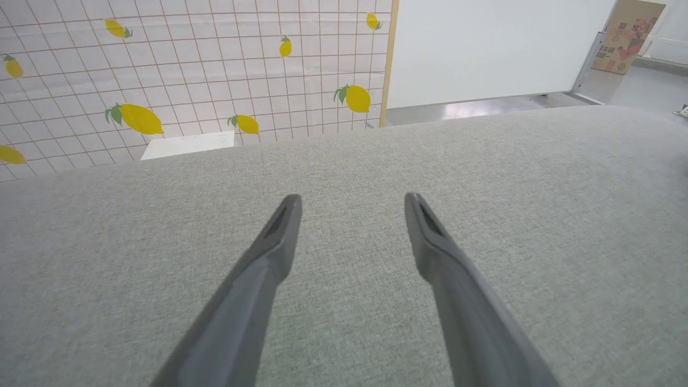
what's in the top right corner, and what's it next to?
a brown cardboard box is sitting next to a white panel.

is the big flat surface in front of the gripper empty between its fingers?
yes, nothing there

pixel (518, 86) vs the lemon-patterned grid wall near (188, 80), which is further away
pixel (518, 86)

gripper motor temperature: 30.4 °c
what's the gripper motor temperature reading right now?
30.4 °c

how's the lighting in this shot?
it's bright and fairly even, with no harsh shadows on the grey surface.

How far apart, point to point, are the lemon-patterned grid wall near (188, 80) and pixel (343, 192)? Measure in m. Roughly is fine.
0.64 metres

